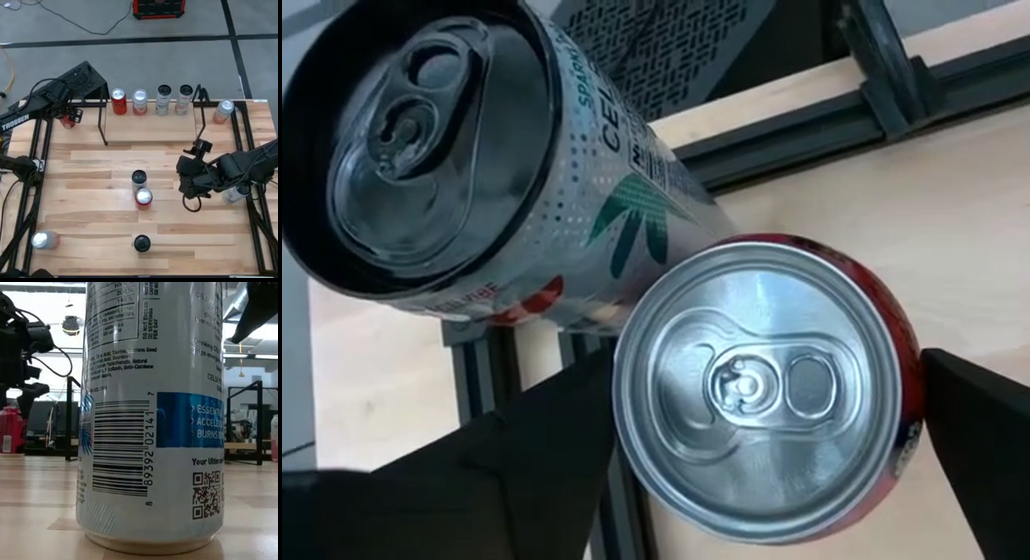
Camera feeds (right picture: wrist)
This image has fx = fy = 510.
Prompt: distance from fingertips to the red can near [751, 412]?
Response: I estimate 0.024 m.

